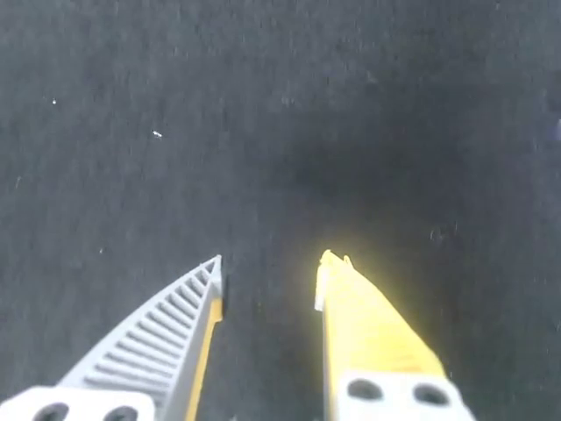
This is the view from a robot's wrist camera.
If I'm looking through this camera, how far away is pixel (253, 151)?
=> ~18.7 cm
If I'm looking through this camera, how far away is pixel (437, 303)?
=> ~20.0 cm
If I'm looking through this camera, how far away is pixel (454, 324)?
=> ~20.1 cm
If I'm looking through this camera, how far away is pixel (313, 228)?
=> ~19.2 cm
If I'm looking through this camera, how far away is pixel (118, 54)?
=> ~17.9 cm
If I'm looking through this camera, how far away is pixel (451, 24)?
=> ~18.9 cm
